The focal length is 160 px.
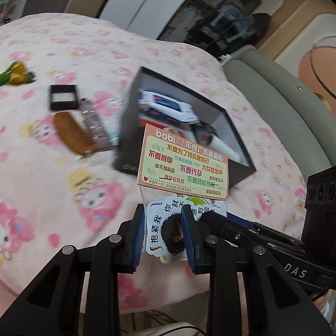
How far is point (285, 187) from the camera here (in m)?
0.484

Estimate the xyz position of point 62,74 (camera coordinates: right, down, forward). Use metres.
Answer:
(-0.280, -0.252, 0.299)

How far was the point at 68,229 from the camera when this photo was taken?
6.67 inches

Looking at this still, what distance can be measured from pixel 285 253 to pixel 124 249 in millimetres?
101

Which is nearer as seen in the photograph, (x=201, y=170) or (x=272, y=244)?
(x=272, y=244)

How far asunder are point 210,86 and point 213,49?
155.9 centimetres

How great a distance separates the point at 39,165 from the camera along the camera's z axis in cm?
18.1

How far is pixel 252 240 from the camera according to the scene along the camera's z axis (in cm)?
9.9

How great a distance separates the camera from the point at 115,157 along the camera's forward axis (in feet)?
0.902

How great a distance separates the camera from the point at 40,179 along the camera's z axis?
0.566ft

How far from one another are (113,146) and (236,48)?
2.361 metres

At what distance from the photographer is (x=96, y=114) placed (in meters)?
0.289

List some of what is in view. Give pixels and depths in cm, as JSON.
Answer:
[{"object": "pink patterned blanket", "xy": [33, 160], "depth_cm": 17.8}]

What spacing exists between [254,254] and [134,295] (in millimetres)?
200

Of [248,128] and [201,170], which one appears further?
[248,128]

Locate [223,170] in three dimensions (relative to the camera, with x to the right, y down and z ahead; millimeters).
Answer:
(62, 3, 172)

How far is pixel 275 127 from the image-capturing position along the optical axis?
77.7cm

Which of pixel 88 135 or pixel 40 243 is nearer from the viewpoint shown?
pixel 40 243
